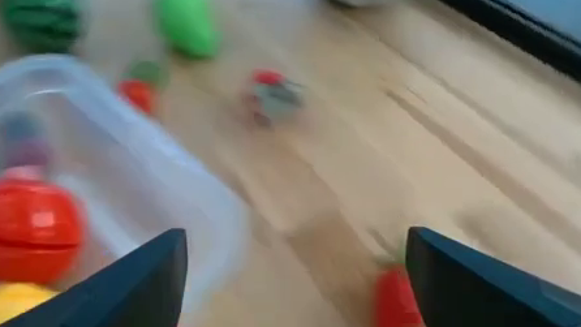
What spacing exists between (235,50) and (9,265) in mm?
237

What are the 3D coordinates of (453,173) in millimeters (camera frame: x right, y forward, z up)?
(104, 277, -7)

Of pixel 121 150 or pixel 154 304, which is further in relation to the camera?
pixel 121 150

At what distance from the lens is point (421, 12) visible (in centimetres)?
40.4

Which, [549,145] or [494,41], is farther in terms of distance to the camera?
[494,41]

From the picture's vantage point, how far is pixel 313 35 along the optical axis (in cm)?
37.1

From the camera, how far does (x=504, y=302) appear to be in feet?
0.236

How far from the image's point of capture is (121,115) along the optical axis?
0.851 feet

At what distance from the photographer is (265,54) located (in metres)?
0.350

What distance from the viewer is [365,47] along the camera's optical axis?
0.363 m

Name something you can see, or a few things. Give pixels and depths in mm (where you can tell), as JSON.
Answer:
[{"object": "tupperware", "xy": [98, 81]}, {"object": "strawberry", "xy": [395, 302], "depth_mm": 192}]

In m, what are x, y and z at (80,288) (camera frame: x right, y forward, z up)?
(-0.036, 0.069, -0.021)

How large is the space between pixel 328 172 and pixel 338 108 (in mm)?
61

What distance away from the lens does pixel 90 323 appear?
0.058m

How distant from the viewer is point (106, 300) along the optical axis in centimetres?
6.5

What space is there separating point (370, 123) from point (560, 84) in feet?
0.539

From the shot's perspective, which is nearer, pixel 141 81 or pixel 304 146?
pixel 304 146

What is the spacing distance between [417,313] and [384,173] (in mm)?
104
